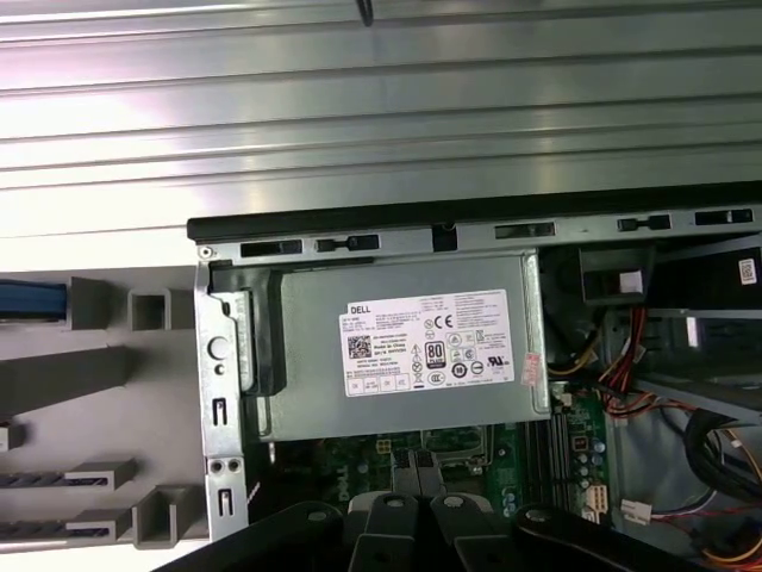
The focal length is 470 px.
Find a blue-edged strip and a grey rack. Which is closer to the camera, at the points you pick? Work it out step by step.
Blue-edged strip: pixel (25, 300), depth ≈ 29.1 cm
Grey rack: pixel (107, 370), depth ≈ 33.8 cm
Comparison: 29.1 < 33.8
Closer to the camera: blue-edged strip
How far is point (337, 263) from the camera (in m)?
0.21
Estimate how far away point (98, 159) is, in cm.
37.4
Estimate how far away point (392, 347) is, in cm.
21.5
